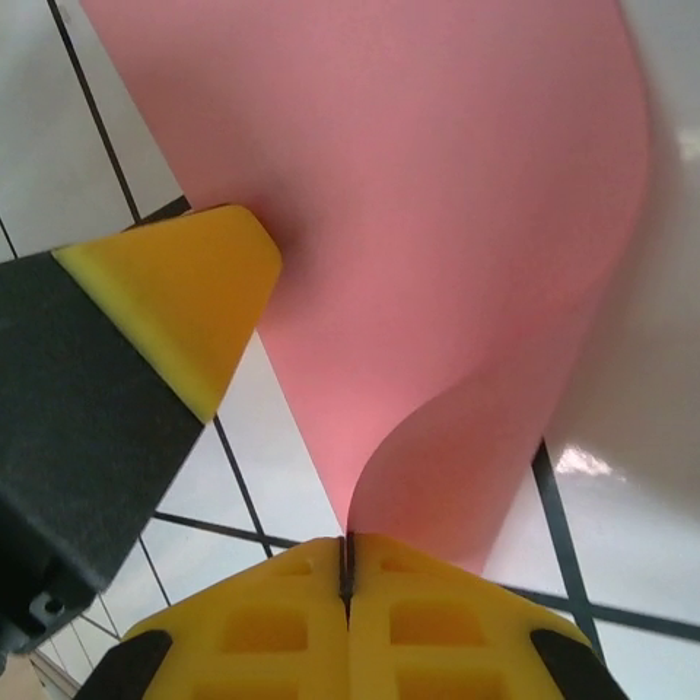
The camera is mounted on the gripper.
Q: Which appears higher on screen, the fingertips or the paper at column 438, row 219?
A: the paper at column 438, row 219
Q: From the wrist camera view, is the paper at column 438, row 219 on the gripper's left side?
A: no
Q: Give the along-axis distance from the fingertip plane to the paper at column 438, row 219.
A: around 31 millimeters
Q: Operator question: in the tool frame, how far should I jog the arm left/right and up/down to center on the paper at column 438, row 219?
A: right: 15 millimeters, then up: 49 millimeters
